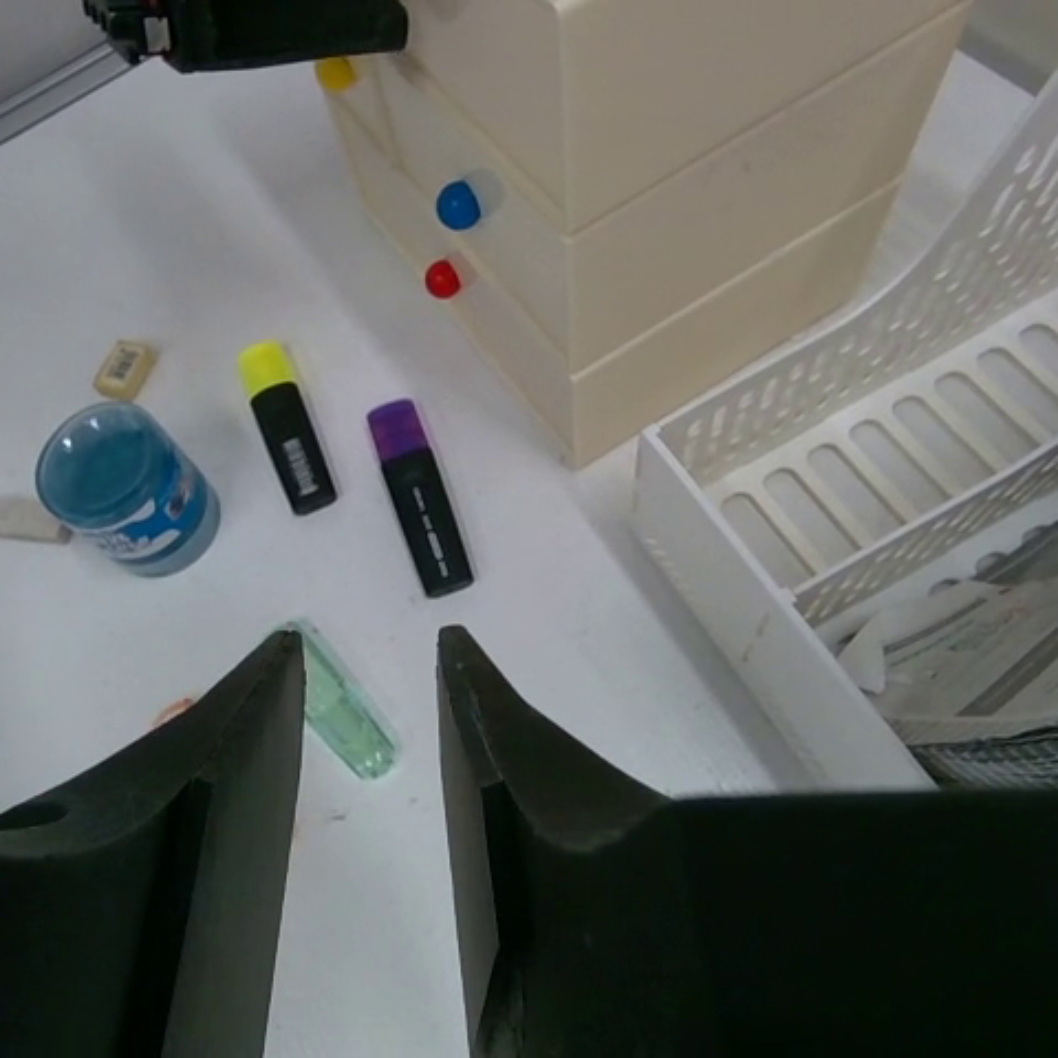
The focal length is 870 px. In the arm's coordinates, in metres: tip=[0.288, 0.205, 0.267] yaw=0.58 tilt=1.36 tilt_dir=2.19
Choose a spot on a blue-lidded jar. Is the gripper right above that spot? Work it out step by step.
Blue-lidded jar: pixel (115, 479)
Going straight down, the gripper lands at: (490, 850)
Offset right in the image ≈ -0.156 m
Offset up in the image ≈ 0.154 m
Image right, in the arm's axes = (cos(yaw), sin(yaw)) = (cos(0.58), sin(0.58)) = (0.836, 0.548)
Image up, in the arm's axes = (-sin(yaw), cos(yaw)) = (-0.548, 0.836)
Move = offset right × image right + offset up × image up = -0.156 × (0.836, 0.548) + 0.154 × (-0.548, 0.836) = (-0.215, 0.043) m
Goal = tip + move = (0.288, 0.205) + (-0.215, 0.043) = (0.073, 0.248) m
Distance to move = √((-0.215)² + 0.043²) = 0.219 m
Lined up (within 0.02 m)? 0.219 ≥ 0.02, so no
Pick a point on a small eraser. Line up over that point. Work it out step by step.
Small eraser: pixel (120, 380)
Going straight down, the gripper lands at: (490, 850)
Offset right in the image ≈ -0.195 m
Offset up in the image ≈ 0.256 m
Image right, in the arm's axes = (cos(yaw), sin(yaw)) = (cos(0.58), sin(0.58)) = (0.836, 0.548)
Image up, in the arm's axes = (-sin(yaw), cos(yaw)) = (-0.548, 0.836)
Move = offset right × image right + offset up × image up = -0.195 × (0.836, 0.548) + 0.256 × (-0.548, 0.836) = (-0.303, 0.107) m
Goal = tip + move = (0.288, 0.205) + (-0.303, 0.107) = (-0.015, 0.312) m
Distance to move = √((-0.303)² + 0.107²) = 0.321 m
Lined up already (within 0.02 m)? 0.321 ≥ 0.02, so no
